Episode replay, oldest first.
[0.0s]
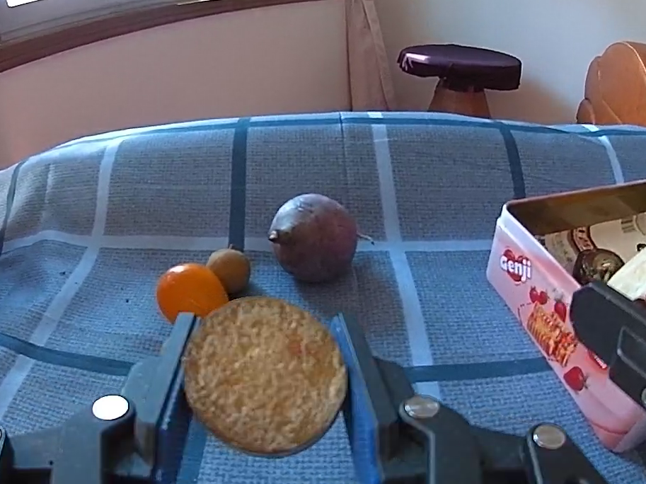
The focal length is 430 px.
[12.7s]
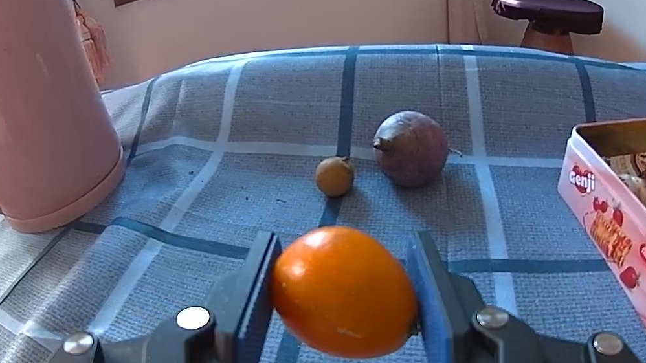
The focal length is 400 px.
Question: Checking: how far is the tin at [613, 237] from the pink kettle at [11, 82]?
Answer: 406 millimeters.

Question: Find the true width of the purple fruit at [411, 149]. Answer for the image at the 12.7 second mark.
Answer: 52 millimeters.

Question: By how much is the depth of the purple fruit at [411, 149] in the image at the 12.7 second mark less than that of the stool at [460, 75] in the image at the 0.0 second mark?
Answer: 1459 millimeters.

